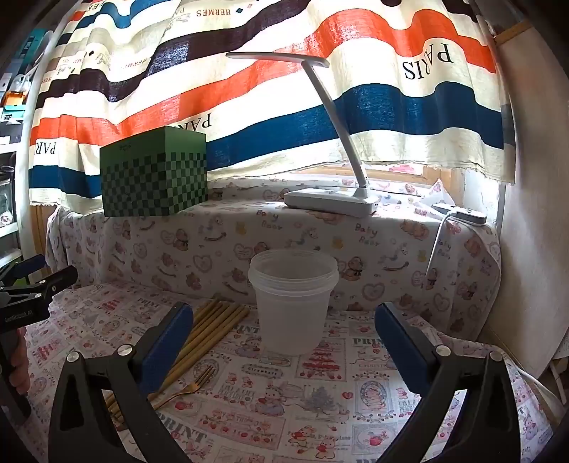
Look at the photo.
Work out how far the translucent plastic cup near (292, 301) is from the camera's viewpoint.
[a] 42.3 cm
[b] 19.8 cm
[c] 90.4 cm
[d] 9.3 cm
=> [b] 19.8 cm
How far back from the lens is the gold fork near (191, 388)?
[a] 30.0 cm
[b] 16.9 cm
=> [b] 16.9 cm
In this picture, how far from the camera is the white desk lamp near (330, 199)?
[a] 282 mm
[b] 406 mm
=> [a] 282 mm
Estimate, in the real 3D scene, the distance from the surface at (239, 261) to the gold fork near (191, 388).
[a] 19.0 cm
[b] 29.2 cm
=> [a] 19.0 cm
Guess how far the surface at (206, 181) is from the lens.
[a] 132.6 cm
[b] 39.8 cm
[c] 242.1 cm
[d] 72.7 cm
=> [b] 39.8 cm
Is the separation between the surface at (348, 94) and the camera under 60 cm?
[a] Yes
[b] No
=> [a] Yes
